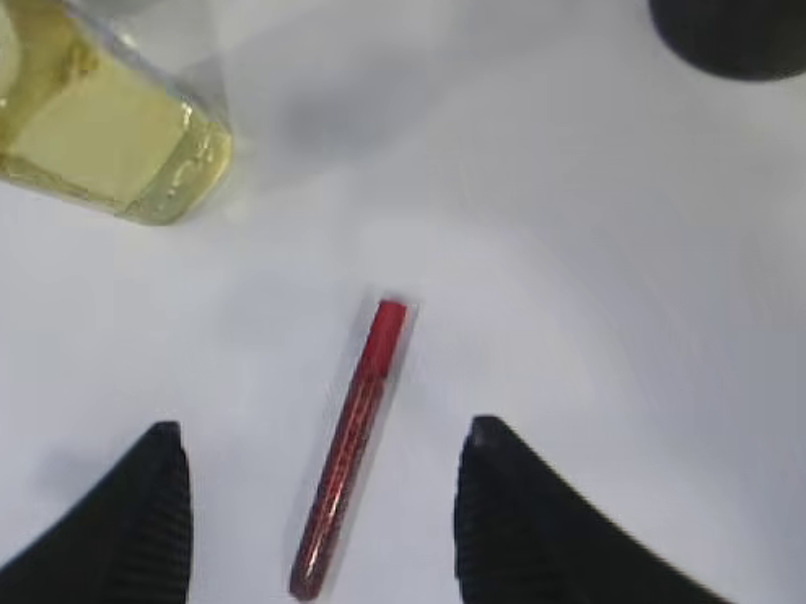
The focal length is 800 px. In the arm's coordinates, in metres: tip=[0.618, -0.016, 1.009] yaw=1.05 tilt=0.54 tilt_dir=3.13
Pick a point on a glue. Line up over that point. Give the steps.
Glue: at (350, 453)
Spot straight below the gripper: (455, 352)
Error right in the picture ≈ -0.042 m
Error up in the picture ≈ -0.041 m
Picture right, in the arm's axes = (cos(yaw), sin(yaw)) = (cos(1.05), sin(1.05)) = (0.498, 0.867)
Picture up, in the arm's axes = (-sin(yaw), cos(yaw)) = (-0.867, 0.498)
Move = error right * picture right + error up * picture up = -0.042 * (0.498, 0.867) + (-0.041) * (-0.867, 0.498) = (0.015, -0.057) m
Goal = tip + move = (0.618, -0.016) + (0.015, -0.057) = (0.633, -0.073) m
Length of the move = sqrt(0.015^2 + (-0.057)^2) = 0.059 m
Already lined up (within 0.02 m)? 0.059 >= 0.02, so no
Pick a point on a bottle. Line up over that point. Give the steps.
Bottle: at (31, 95)
Spot straight below the gripper: (455, 352)
Error right in the picture ≈ -0.117 m
Error up in the picture ≈ 0.086 m
Picture right, in the arm's axes = (cos(yaw), sin(yaw)) = (cos(1.05), sin(1.05)) = (0.498, 0.867)
Picture up, in the arm's axes = (-sin(yaw), cos(yaw)) = (-0.867, 0.498)
Move = error right * picture right + error up * picture up = -0.117 * (0.498, 0.867) + 0.086 * (-0.867, 0.498) = (-0.133, -0.059) m
Goal = tip + move = (0.618, -0.016) + (-0.133, -0.059) = (0.485, -0.075) m
Length of the move = sqrt((-0.133)^2 + (-0.059)^2) = 0.145 m
Already lined up (within 0.02 m)? 0.145 >= 0.02, so no
